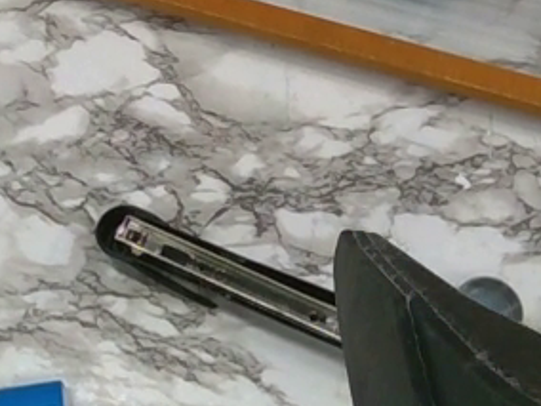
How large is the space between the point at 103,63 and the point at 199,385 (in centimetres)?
18.0

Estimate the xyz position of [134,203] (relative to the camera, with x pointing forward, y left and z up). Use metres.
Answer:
(0.419, 0.070, 0.000)

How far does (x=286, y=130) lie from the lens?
44.1 centimetres

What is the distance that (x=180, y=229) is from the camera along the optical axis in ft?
1.366

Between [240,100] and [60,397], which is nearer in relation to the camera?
[60,397]

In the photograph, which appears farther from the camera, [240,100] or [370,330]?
[240,100]

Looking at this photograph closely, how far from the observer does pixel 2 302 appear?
395mm

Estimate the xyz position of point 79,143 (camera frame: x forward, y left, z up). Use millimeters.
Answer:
(427, 101, 31)

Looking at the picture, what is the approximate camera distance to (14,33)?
445 mm

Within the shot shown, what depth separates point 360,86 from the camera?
45.4 centimetres

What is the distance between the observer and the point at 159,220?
1.285 feet

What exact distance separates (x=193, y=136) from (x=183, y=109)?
17mm

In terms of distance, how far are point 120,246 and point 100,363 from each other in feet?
0.187

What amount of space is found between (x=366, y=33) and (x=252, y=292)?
156mm

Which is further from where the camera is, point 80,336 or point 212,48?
point 212,48

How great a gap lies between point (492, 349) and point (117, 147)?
35.2 centimetres

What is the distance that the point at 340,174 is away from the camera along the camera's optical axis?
43.5 centimetres

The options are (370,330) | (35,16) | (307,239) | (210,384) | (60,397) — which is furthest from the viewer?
(35,16)

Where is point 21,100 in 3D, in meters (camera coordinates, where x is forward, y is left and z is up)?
(0.432, 0.135, 0.055)

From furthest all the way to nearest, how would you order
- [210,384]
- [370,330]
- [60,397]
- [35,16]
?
[35,16]
[210,384]
[60,397]
[370,330]

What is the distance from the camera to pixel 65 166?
1.384 ft

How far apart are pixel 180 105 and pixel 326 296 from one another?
13.2 centimetres

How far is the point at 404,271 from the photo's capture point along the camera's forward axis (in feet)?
0.399
